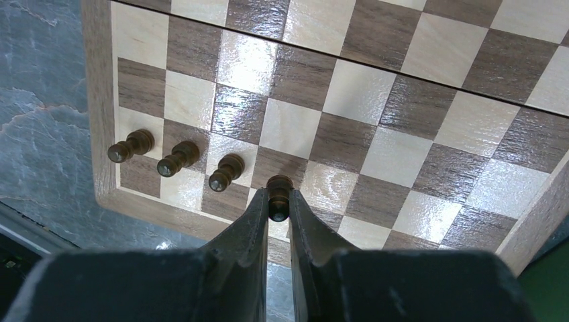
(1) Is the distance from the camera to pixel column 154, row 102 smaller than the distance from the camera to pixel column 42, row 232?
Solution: Yes
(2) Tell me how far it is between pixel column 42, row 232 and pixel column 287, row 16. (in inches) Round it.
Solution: 12 inches
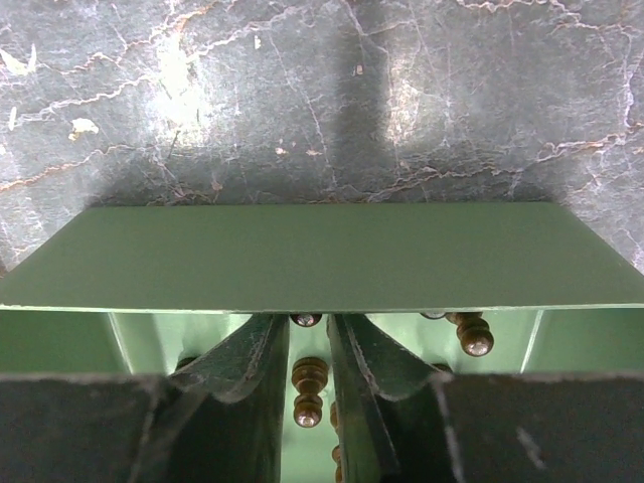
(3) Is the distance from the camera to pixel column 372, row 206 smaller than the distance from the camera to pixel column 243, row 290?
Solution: No
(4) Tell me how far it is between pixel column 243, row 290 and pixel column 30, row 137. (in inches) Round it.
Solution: 4 inches
